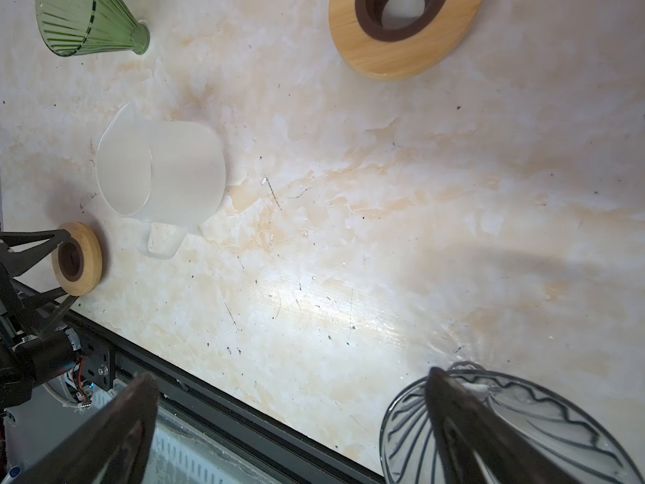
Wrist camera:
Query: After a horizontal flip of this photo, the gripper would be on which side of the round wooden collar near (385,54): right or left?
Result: Right
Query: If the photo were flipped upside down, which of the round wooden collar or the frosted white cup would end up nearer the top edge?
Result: The frosted white cup
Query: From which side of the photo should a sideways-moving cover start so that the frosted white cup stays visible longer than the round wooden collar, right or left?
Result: Right
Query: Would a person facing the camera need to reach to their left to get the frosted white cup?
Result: No
